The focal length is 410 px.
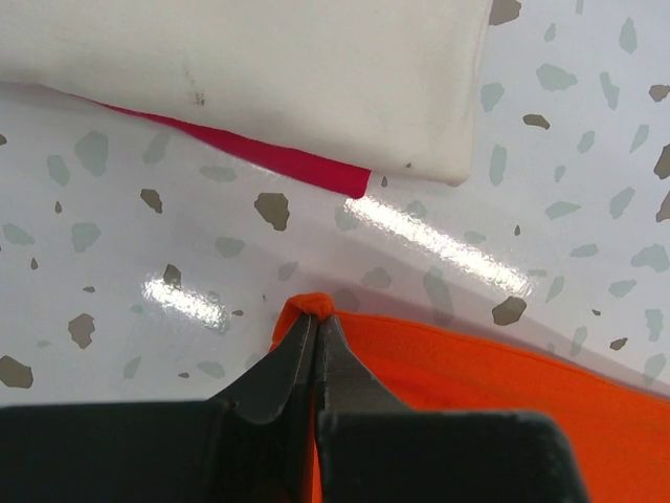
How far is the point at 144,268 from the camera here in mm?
192

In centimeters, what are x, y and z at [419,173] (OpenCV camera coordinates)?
(2.9, -3.1, 15.5)

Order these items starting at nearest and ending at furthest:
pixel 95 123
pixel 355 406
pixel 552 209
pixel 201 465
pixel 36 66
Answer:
pixel 201 465, pixel 355 406, pixel 36 66, pixel 95 123, pixel 552 209

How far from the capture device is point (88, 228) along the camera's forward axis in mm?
187

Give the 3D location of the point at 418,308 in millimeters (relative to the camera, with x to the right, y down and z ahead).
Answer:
(39, 27, 207)

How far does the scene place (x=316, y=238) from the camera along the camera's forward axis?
0.20 m

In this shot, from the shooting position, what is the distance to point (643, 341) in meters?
0.22

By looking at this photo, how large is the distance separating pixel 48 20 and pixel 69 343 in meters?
0.14

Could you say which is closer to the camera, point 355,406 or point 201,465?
point 201,465

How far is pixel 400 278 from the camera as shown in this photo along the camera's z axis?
0.20 meters

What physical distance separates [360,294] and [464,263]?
0.06 m

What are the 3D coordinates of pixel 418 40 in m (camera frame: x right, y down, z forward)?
(0.027, -0.077, 0.145)

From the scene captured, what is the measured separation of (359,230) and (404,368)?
67mm

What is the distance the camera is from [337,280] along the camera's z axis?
0.658ft

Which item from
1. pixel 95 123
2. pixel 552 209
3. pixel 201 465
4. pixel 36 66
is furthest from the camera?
pixel 552 209

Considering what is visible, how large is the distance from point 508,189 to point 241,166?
13.0 cm

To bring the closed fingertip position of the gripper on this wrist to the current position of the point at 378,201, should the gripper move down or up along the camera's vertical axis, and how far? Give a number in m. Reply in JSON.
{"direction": "up", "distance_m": 0.050}

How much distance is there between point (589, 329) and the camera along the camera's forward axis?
21.7 centimetres

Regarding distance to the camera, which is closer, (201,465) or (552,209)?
(201,465)

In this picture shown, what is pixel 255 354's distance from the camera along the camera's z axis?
203 mm

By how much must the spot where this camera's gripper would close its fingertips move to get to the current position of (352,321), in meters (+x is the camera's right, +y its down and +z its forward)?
(0.013, 0.005, 0.033)

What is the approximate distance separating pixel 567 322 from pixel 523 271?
1.51 inches

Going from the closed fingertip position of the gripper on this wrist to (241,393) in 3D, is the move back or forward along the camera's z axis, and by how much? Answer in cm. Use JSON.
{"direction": "back", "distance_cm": 7.0}

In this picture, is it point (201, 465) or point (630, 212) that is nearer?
point (201, 465)

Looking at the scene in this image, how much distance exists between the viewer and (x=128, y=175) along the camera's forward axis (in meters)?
0.18

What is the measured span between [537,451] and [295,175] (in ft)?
0.52

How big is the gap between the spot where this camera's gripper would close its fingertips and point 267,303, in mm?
58
